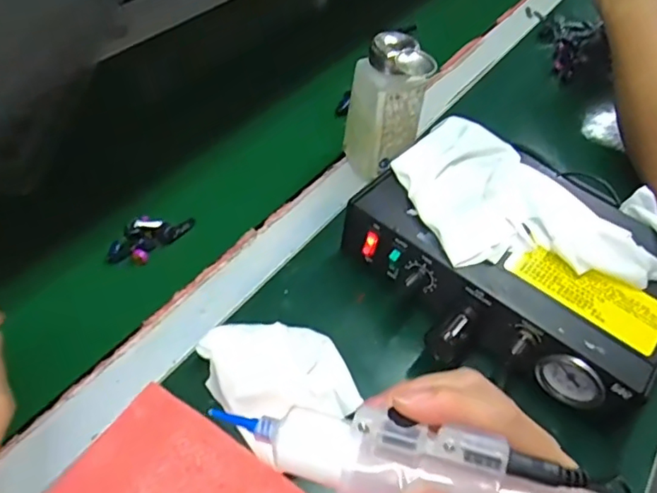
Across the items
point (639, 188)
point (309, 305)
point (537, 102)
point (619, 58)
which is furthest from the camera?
point (537, 102)

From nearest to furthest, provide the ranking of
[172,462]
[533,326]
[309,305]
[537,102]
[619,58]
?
1. [172,462]
2. [533,326]
3. [309,305]
4. [619,58]
5. [537,102]

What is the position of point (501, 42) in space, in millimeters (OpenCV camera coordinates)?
(220, -259, 711)

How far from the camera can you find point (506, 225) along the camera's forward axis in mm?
409

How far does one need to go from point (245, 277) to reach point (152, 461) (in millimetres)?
155

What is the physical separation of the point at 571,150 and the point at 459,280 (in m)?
0.309

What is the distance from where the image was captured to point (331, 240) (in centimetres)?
46.6

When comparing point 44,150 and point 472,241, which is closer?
point 472,241

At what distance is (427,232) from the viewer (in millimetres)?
406

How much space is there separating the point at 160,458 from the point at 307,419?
0.161 metres

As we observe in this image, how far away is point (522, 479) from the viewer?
190 millimetres

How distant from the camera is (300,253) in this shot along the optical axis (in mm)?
459

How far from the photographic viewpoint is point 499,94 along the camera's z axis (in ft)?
2.164

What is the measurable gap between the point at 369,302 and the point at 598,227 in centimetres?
18.1

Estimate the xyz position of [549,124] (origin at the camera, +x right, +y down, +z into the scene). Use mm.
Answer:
(256, -141, 651)

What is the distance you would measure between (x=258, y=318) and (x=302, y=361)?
57 millimetres

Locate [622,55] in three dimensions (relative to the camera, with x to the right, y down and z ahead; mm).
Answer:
(300, -195, 573)

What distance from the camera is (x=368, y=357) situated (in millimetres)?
407

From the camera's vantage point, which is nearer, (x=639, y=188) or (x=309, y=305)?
(x=309, y=305)

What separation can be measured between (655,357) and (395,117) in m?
0.265

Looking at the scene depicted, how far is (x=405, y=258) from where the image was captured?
1.360 ft

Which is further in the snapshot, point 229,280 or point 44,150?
point 44,150

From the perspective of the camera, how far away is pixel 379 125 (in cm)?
47.9
